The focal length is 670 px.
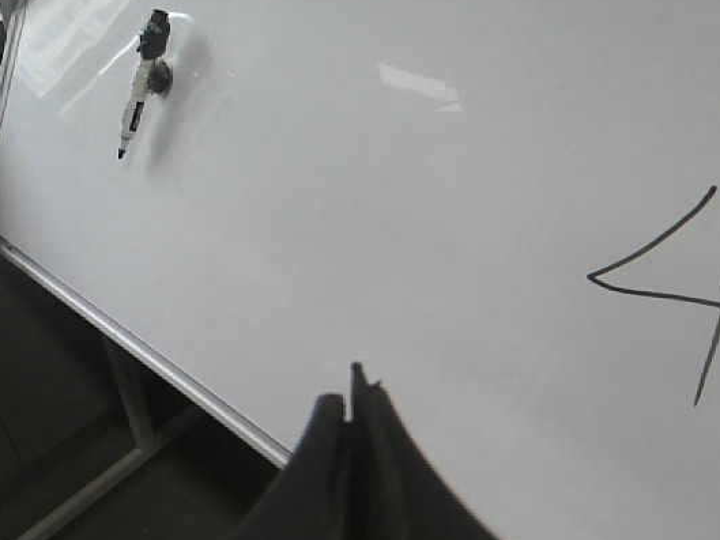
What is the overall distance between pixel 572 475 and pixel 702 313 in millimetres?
124

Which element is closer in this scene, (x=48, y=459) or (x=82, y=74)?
(x=82, y=74)

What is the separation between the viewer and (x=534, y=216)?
0.425m

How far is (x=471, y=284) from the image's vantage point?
450 millimetres

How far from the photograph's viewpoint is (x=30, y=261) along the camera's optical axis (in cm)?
73.7

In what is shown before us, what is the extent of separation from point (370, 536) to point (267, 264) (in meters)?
0.469

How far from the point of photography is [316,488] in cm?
8.2

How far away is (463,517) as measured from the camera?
7.6cm

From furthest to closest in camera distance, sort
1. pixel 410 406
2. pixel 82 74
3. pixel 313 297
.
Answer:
pixel 82 74, pixel 313 297, pixel 410 406

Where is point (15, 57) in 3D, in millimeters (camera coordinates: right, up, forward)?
(-380, 234, 734)

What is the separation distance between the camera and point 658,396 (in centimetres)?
39.0

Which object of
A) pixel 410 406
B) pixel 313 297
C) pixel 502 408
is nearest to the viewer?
pixel 502 408

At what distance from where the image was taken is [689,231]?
37.9cm

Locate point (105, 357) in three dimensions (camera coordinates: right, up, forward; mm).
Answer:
(-464, -159, 1218)

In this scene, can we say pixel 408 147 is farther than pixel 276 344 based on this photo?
No

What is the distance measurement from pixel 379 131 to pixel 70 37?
385 mm

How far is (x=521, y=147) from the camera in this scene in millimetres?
428

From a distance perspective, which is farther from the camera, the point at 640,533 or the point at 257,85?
the point at 257,85

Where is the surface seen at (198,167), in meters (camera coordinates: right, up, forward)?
(-0.142, 0.089, 0.583)

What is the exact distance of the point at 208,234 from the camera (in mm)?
580

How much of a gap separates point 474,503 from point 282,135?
1.004ft

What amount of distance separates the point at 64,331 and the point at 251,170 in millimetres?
722

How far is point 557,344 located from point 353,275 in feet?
0.511
